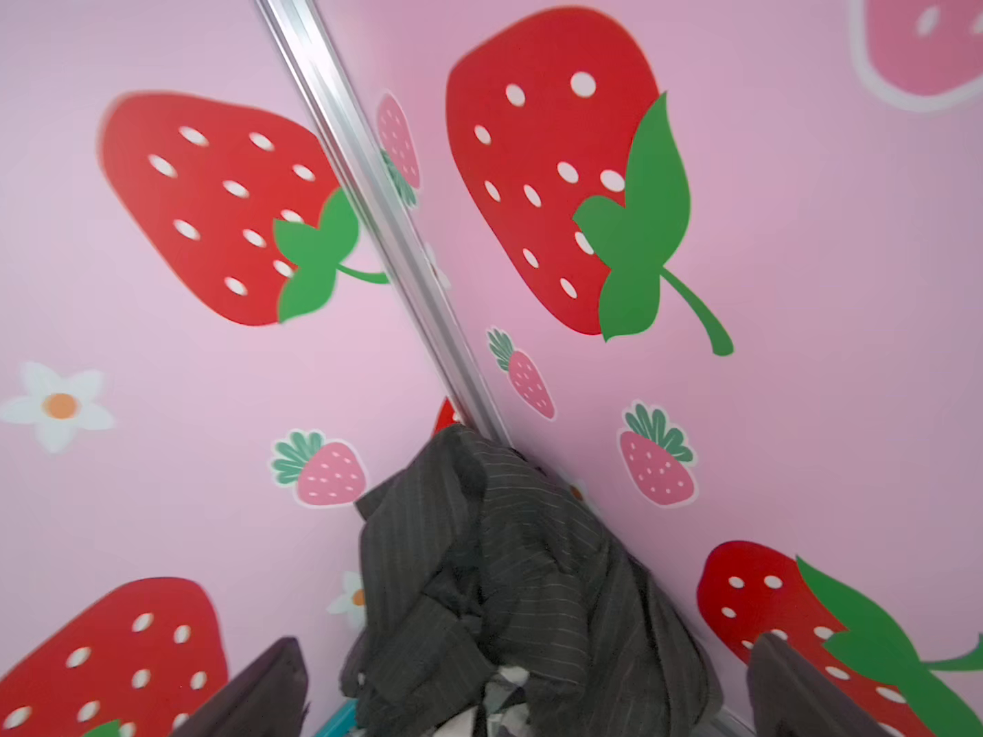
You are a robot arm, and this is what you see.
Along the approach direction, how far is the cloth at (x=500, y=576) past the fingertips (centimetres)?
Around 26.9cm.
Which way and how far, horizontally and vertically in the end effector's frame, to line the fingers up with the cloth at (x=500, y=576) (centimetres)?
Left by 2.2cm, then down by 25.8cm.
